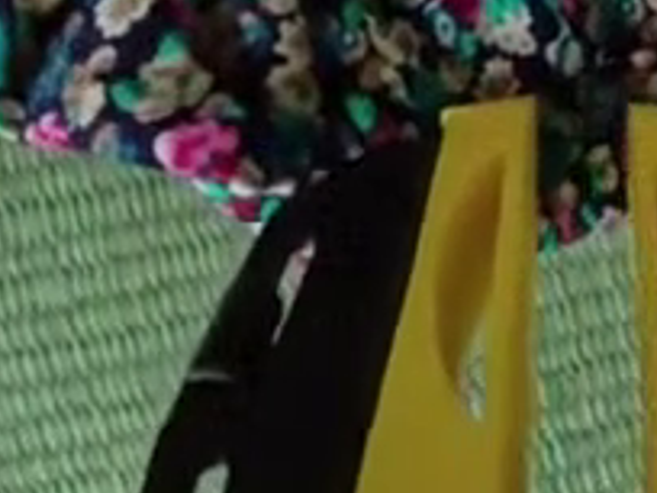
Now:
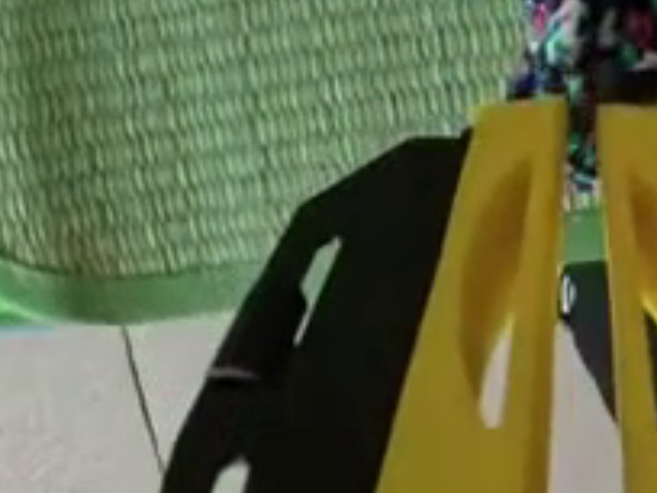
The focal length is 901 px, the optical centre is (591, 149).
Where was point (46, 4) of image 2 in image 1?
out of view
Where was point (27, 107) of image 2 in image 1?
out of view
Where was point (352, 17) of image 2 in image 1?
out of view
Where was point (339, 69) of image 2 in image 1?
out of view
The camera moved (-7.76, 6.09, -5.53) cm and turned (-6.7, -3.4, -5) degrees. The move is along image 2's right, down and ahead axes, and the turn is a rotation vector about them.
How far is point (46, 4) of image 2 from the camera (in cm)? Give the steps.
Match in image 1: out of view, so can't triangulate
Depth ≈ 21.5 cm
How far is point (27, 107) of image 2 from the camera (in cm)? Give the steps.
Match in image 1: out of view, so can't triangulate
Depth ≈ 21.6 cm
